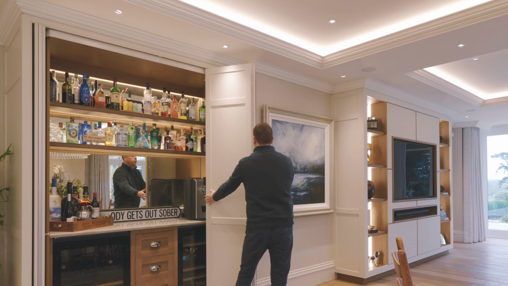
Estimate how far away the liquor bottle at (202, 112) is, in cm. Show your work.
Edge pixels: (202, 100), (202, 121)
Actual size ~ 21.9 cm
Size in pixels = 121 - 100 = 21 px
Focal length ~ 340 px
Depth = focal length * actual size / size in pixels = 340 * 21.9 / 21 = 354.6 cm
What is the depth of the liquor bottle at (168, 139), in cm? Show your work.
Edge pixels: (172, 125), (170, 149)
Actual size ~ 24.8 cm
Size in pixels = sqrt((172 - 170)**2 + (149 - 125)**2) = 24 px
Depth = focal length * actual size / size in pixels = 340 * 24.8 / 24 = 351.3 cm
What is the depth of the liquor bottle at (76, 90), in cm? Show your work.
Edge pixels: (76, 73), (75, 104)
Actual size ~ 25.4 cm
Size in pixels = sqrt((76 - 75)**2 + (104 - 73)**2) = 31 px
Depth = focal length * actual size / size in pixels = 340 * 25.4 / 31 = 278.6 cm
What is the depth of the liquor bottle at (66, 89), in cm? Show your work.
Edge pixels: (66, 71), (66, 103)
Actual size ~ 26.2 cm
Size in pixels = 103 - 71 = 32 px
Depth = focal length * actual size / size in pixels = 340 * 26.2 / 32 = 278.4 cm
